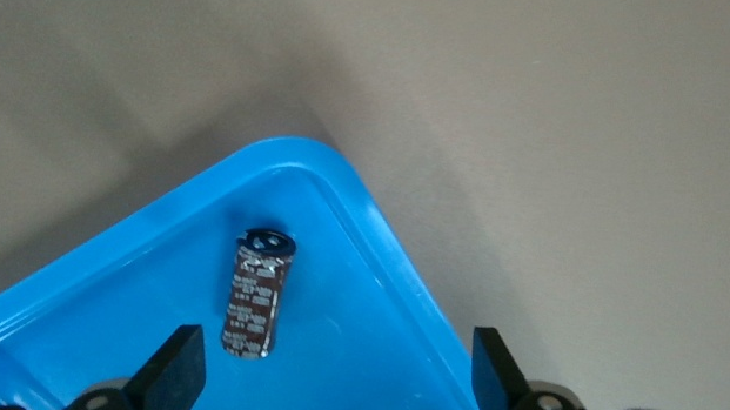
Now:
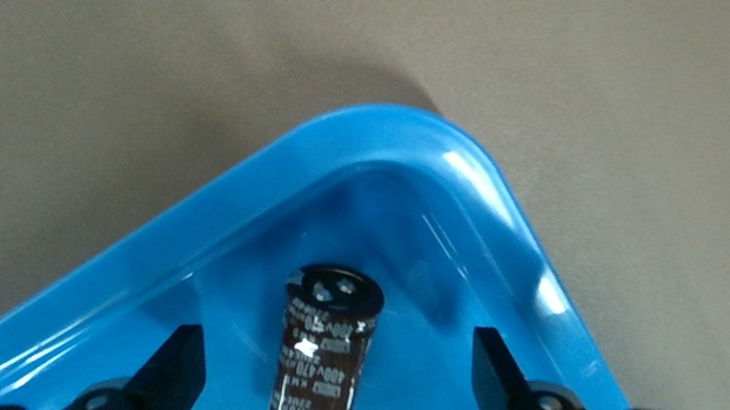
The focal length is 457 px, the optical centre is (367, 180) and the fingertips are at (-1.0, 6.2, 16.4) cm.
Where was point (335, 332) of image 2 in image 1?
[266, 265]
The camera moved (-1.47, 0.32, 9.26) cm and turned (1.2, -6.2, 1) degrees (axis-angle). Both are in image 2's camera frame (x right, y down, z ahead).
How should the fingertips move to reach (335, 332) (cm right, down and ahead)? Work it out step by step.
Match in image 1: (266, 265)
Lens distortion: small
Without the rotation = (266, 265) rotated by (-1.2, 6.2, -1) degrees = (318, 275)
Disparity in y = 275 − 332 = -57 px
Pixels from centre = 275 − 180 = 95 px
Depth = (focal length × move down − pixels from centre × move ahead) ÷ disparity = (457 × 0.32 − 95 × 9.26) ÷ (-57) = (146.24 − 879.7) ÷ (-57) = -733.46 ÷ (-57) = 12.9 cm
Right of the camera = (x − centre x) × depth ÷ focal length = (335 − 367) × 12.9 ÷ 457 = -0.9 cm
Down from the camera = (y − centre y) × depth ÷ focal length = (332 − 180) × 12.9 ÷ 457 = 4.3 cm
From the fingertips = (right, down, depth) − fingertips = (-0.9, 4.3, 12.9) − (-1.0, 6.2, 16.4) = (0.1, -1.9, -3.5) cm
If I closed now, would that point be between the fingertips? no
